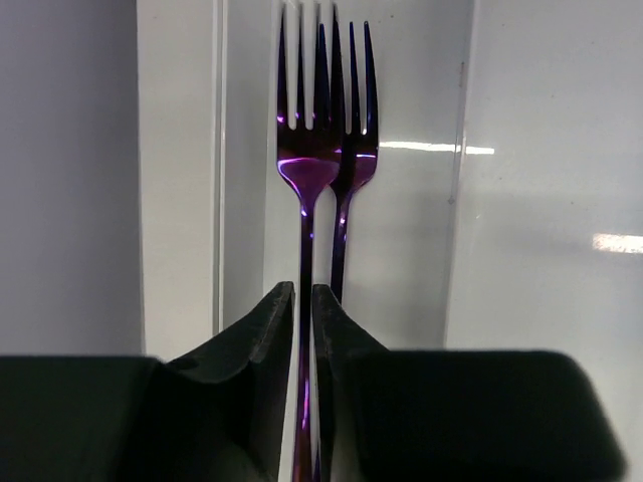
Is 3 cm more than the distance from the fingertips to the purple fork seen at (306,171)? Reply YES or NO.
NO
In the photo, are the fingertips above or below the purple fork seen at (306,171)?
below
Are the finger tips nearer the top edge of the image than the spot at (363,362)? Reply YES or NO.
YES
